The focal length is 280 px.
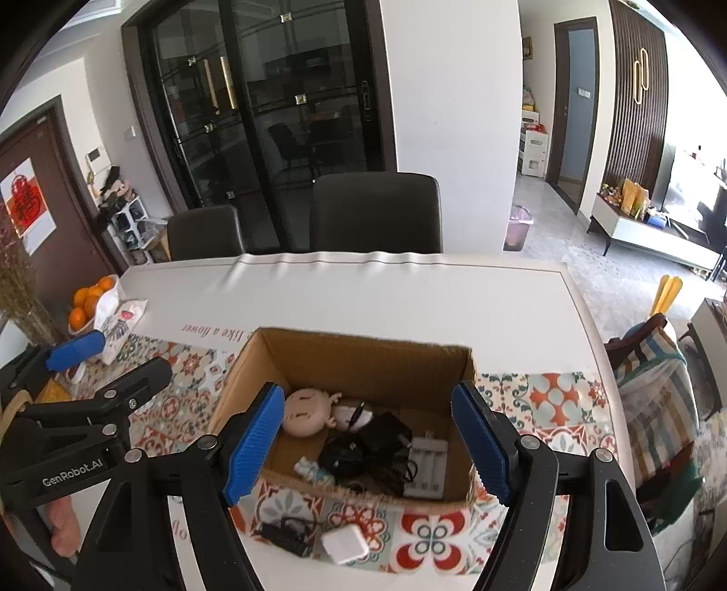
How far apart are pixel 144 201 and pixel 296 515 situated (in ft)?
7.567

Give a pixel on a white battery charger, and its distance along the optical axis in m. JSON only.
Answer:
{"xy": [427, 466], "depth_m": 0.293}

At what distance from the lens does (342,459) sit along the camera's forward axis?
296mm

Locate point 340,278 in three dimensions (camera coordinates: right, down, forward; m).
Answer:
(-0.058, -0.073, 0.582)

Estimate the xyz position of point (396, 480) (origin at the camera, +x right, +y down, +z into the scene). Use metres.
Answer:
(0.033, 0.194, 0.283)

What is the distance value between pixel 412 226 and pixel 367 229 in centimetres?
12.7

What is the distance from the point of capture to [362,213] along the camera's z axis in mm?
748

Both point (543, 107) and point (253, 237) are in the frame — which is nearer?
point (253, 237)

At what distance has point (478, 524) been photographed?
248 millimetres

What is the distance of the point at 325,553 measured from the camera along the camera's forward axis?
244 mm

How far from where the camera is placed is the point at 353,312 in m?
0.511

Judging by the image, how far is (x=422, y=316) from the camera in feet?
1.599

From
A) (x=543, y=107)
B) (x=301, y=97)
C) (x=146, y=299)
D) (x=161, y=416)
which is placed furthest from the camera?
(x=543, y=107)

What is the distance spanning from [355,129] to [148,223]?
5.309ft

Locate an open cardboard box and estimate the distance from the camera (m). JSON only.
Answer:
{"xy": [364, 359], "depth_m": 0.296}

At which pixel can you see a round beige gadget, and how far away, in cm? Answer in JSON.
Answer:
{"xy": [306, 413], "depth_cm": 33.0}

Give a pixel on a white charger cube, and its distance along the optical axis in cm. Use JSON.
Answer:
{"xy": [344, 544], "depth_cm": 23.2}

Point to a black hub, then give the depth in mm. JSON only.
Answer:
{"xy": [284, 535], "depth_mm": 242}

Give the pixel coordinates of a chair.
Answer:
[659, 400]

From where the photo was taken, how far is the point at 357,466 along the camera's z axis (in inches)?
11.61

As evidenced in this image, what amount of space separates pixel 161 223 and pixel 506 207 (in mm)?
2260

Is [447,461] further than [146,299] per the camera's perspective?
No

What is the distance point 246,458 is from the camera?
0.075 m
